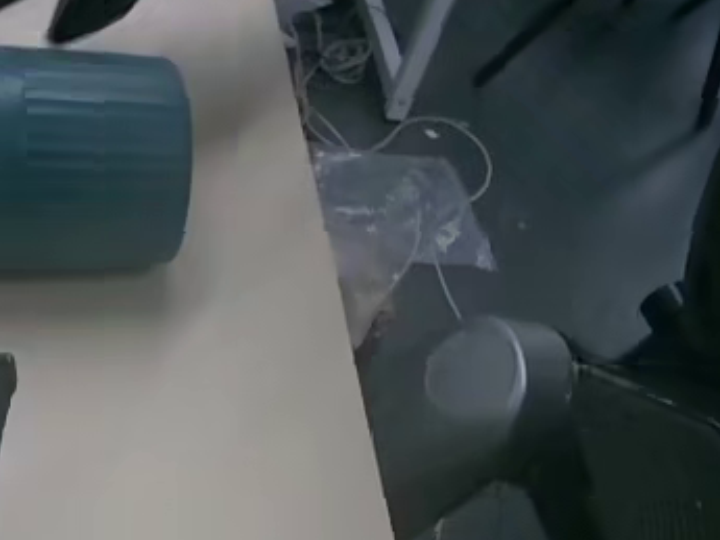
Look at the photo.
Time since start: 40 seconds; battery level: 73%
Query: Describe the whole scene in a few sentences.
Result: A pale tabletop fills the left side, with a blue-green cylindrical object lying on or standing over it. Past the table's edge is a dark grey floor with a clear plastic bag and some light-coloured cables. A grey rounded piece of equipment and other dark parts are at the lower right.
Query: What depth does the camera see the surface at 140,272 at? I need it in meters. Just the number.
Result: 0.291
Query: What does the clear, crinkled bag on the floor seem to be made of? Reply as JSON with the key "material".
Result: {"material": "plastic"}
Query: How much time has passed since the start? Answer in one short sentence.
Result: 40 seconds have passed since the start.
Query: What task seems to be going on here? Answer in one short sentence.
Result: A robot or hand-held gripper seems to be working near a blue-green cylindrical object at a table, though the exact task isn't clear.
